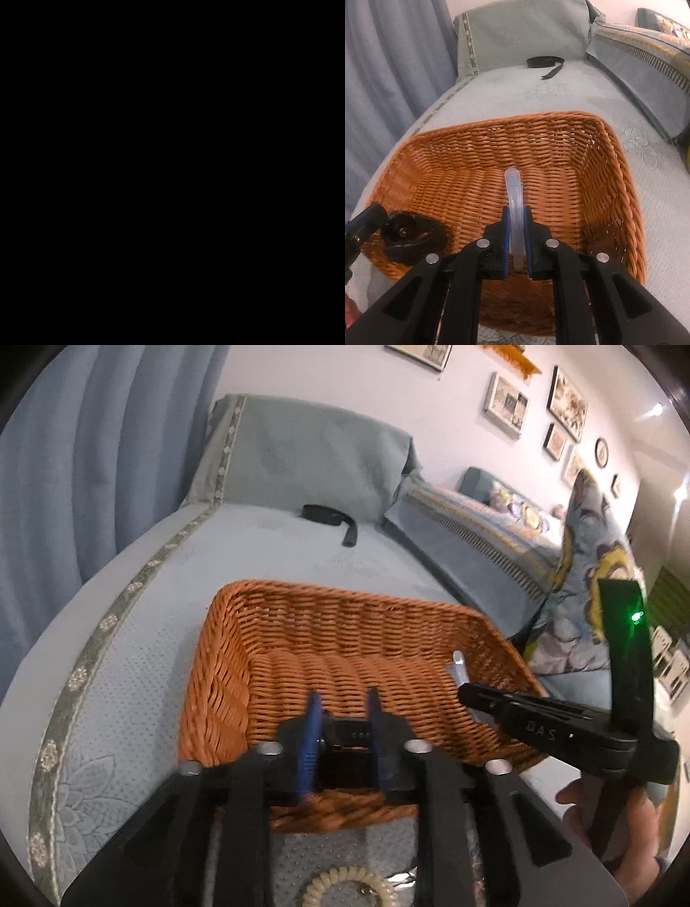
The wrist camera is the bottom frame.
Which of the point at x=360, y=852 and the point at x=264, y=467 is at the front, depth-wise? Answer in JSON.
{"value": "point at x=360, y=852"}

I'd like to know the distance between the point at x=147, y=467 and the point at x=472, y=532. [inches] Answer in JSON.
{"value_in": 33.2}

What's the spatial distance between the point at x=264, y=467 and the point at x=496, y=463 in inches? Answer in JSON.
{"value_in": 47.9}

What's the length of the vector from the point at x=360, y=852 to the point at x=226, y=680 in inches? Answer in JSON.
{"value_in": 5.6}

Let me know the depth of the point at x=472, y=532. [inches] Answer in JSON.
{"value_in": 23.0}

